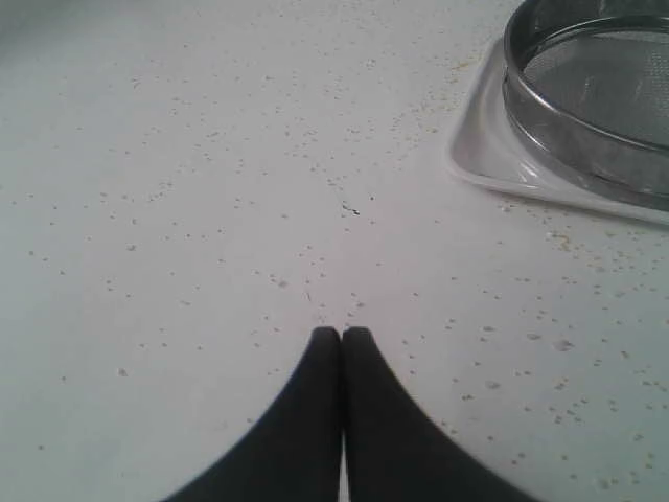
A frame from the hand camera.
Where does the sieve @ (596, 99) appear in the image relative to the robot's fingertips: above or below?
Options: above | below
above
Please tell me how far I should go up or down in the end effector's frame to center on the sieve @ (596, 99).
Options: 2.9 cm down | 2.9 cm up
2.9 cm up
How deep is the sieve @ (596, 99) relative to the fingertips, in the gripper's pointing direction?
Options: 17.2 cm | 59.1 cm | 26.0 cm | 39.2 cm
26.0 cm
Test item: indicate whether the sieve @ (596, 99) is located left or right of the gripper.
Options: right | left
right
